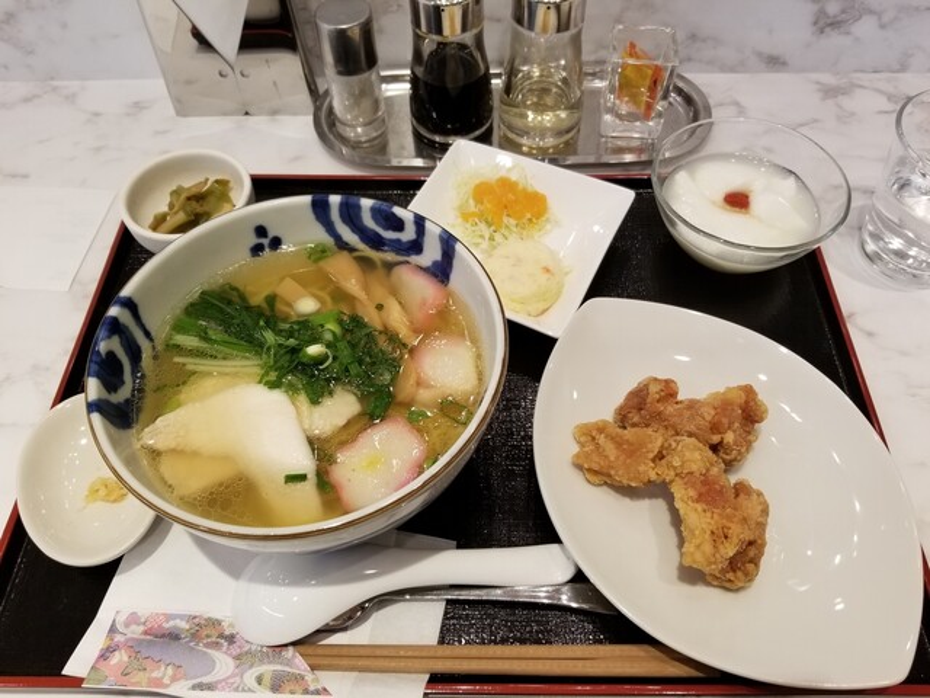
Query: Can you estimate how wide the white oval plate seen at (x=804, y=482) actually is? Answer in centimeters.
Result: Looks like 15.0cm.
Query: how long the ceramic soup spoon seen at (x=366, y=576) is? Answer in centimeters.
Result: Probably 15.6cm.
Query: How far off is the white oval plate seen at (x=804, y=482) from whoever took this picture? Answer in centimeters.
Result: Roughly 52.3cm.
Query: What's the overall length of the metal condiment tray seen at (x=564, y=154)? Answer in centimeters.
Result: It's 27.5cm long.
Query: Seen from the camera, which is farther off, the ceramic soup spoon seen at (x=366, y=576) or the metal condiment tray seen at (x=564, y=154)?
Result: I'd go with the metal condiment tray.
